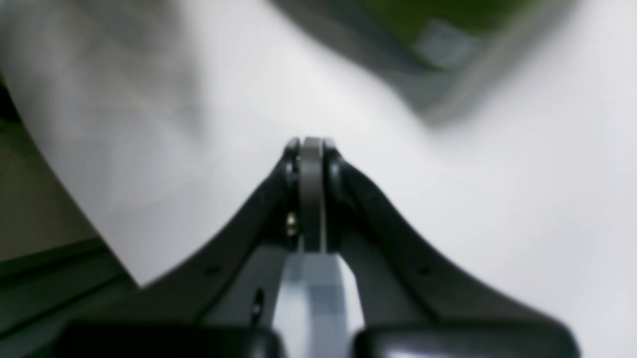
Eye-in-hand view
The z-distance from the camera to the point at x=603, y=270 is 12.2 cm.
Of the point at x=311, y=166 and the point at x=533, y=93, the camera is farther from the point at x=533, y=93.
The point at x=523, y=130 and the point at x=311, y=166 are 10.0 cm apart.
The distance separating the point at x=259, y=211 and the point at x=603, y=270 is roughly 15.7 cm.
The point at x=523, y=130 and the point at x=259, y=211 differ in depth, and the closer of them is the point at x=259, y=211.
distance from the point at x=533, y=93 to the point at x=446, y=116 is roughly 3.9 cm
